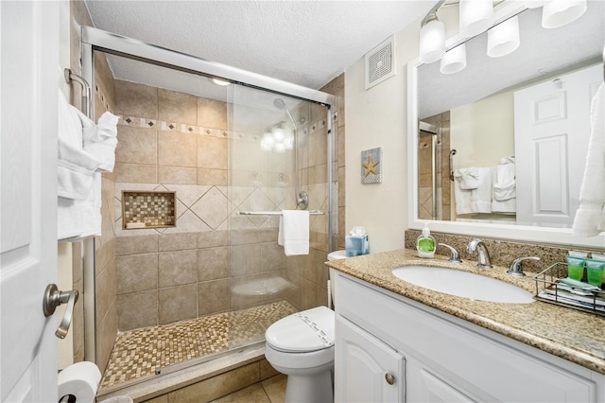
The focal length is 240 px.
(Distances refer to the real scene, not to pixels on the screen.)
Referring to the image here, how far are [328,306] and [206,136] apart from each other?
6.04 ft

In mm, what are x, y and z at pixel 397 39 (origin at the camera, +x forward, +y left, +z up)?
(1394, -552, 941)

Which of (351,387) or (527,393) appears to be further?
(351,387)

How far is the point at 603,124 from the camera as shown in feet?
1.83

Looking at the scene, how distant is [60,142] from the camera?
68 cm

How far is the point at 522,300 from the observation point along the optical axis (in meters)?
0.75

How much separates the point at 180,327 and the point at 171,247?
2.25 ft

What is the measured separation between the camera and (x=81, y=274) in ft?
3.74

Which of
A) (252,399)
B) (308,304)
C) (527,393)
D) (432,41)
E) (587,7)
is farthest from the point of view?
(308,304)

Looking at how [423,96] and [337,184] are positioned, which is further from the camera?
[337,184]

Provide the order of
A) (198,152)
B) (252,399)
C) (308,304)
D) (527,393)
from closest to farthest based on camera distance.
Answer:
(527,393), (252,399), (308,304), (198,152)

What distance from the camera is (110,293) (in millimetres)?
1697

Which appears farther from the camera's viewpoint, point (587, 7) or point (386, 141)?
point (386, 141)

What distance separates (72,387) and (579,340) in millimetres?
1304

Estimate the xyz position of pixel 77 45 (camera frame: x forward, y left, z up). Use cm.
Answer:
(112, 105, 73)

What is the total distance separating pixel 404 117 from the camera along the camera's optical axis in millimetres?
1349

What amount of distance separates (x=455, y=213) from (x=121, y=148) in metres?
2.40

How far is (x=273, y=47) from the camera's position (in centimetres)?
156

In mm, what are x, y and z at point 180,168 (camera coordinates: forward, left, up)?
(2162, 1103, 294)

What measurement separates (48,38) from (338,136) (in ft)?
5.20

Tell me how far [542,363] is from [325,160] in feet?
5.28

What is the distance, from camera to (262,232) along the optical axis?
1.67 metres

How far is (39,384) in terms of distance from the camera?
1.46ft
